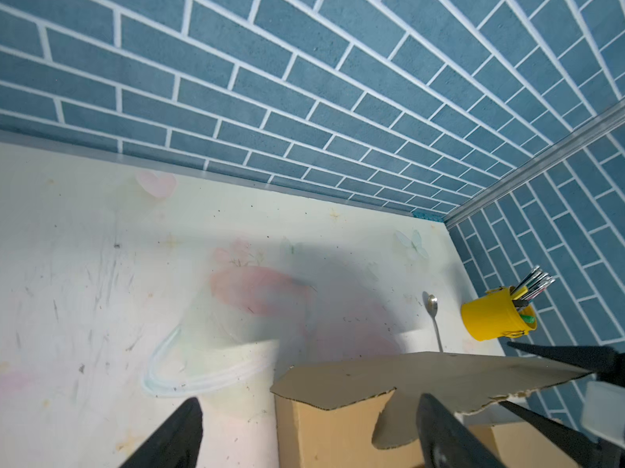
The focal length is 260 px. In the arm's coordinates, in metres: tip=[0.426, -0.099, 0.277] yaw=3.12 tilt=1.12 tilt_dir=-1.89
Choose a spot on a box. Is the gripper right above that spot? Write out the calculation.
Box: pixel (331, 429)
Spot straight below the gripper: (177, 428)
Gap right in the picture ~ 0.201 m
Gap up in the picture ~ -0.001 m
Picture right, in the arm's axes = (cos(yaw), sin(yaw)) = (cos(3.12), sin(3.12)) = (-1.000, 0.022)
Picture up, in the arm's axes = (-sin(yaw), cos(yaw)) = (-0.022, -1.000)
Move = gap right * picture right + gap up * picture up = 0.201 * (-1.000, 0.022) + (-0.001) * (-0.022, -1.000) = (-0.201, 0.005) m
New position = tip + move = (0.426, -0.099) + (-0.201, 0.005) = (0.225, -0.094) m
Length of the move = sqrt((-0.201)**2 + 0.005**2) = 0.201 m
Lined up (within 0.02 m)? 0.201 >= 0.02, so no
